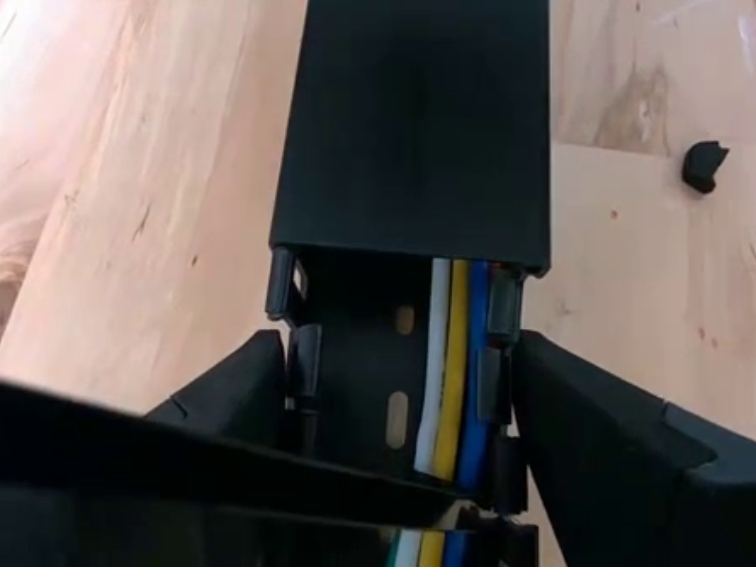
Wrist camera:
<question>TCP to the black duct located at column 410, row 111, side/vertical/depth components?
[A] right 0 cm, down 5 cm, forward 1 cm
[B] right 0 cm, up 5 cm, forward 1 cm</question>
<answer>[B]</answer>
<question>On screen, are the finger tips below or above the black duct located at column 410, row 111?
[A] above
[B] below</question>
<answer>[B]</answer>
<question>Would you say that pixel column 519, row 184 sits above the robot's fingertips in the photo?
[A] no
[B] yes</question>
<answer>[B]</answer>
